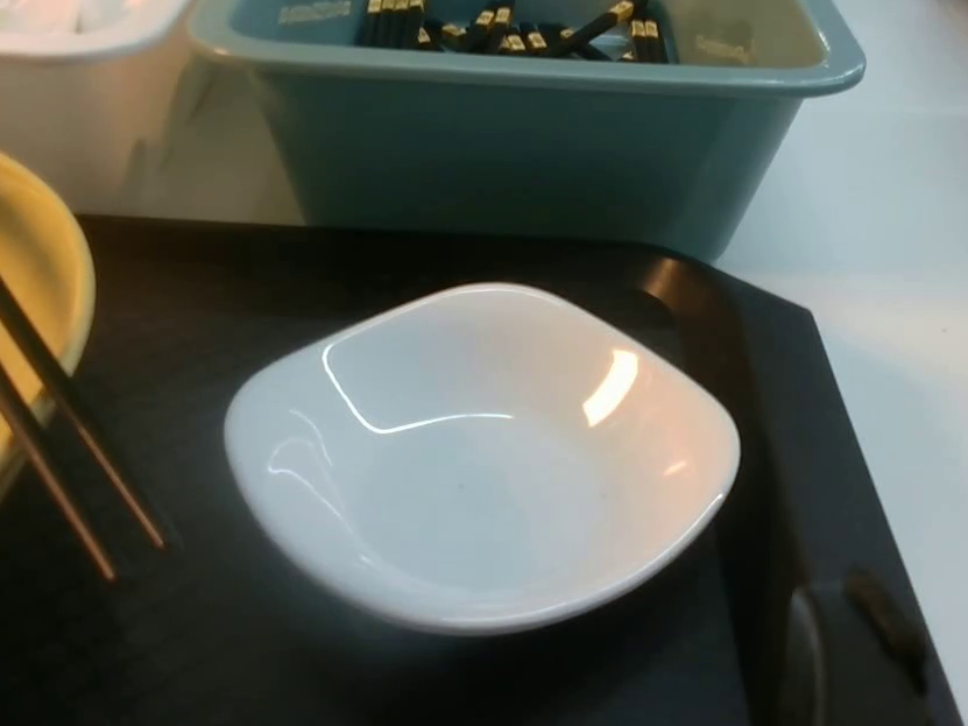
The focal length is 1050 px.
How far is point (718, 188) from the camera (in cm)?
38.8
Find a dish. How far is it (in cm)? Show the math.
Position in the image: (487, 457)
Edge pixels: (282, 550), (685, 374)
Span in pixels = √((685 − 282)² + (550 − 374)²) = 440 px
Real span ≈ 12.4 cm
Depth = focal length × real span ÷ span in pixels = 1050 × 12.4 ÷ 440 = 29.6 cm
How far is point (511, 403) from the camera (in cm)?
33.1
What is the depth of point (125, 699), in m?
0.253
